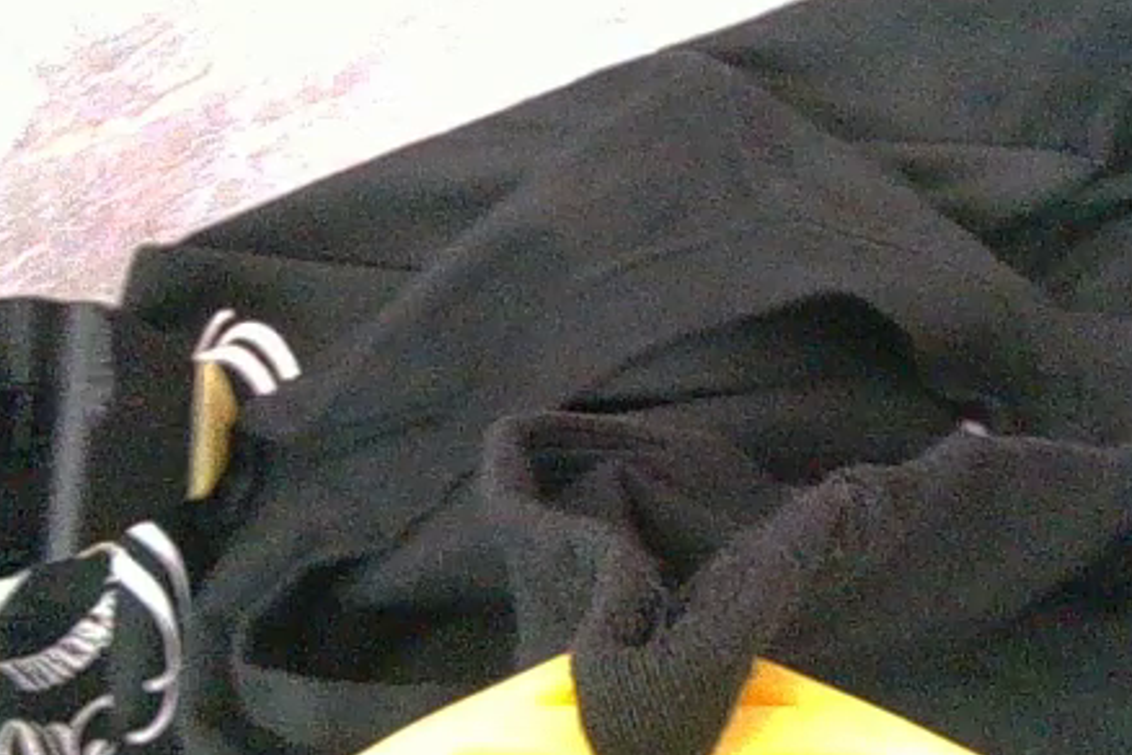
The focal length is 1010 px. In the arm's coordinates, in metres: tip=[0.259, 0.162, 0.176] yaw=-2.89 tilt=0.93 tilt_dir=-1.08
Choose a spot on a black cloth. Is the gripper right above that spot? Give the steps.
Black cloth: at (913, 337)
Spot straight below the gripper: (892, 748)
Error right in the picture ≈ 0.018 m
Error up in the picture ≈ 0.082 m
Picture right, in the arm's axes = (cos(yaw), sin(yaw)) = (cos(-2.89), sin(-2.89)) = (-0.969, -0.249)
Picture up, in the arm's axes = (-sin(yaw), cos(yaw)) = (0.249, -0.969)
Move = error right * picture right + error up * picture up = 0.018 * (-0.969, -0.249) + 0.082 * (0.249, -0.969) = (0.003, -0.084) m
New position = tip + move = (0.259, 0.162) + (0.003, -0.084) = (0.262, 0.078) m
Length of the move = sqrt(0.003^2 + (-0.084)^2) = 0.084 m
Lined up (within 0.02 m)? 0.084 >= 0.02, so no
